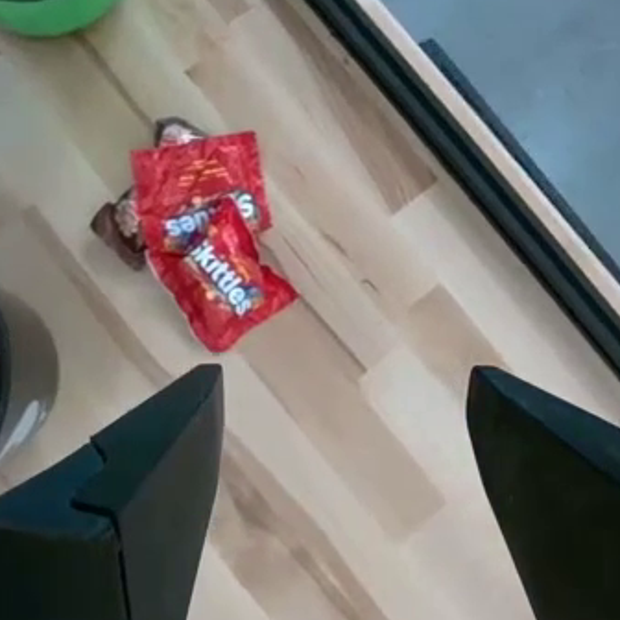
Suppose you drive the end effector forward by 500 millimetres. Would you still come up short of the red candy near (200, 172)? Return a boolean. False
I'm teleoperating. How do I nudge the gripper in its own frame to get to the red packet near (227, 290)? In the gripper's frame, the offset from the fingertips to the red packet near (227, 290) is 59 millimetres to the left, 71 millimetres down and 252 millimetres forward.
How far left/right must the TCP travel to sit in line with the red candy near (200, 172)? 77 millimetres to the left, more or less.
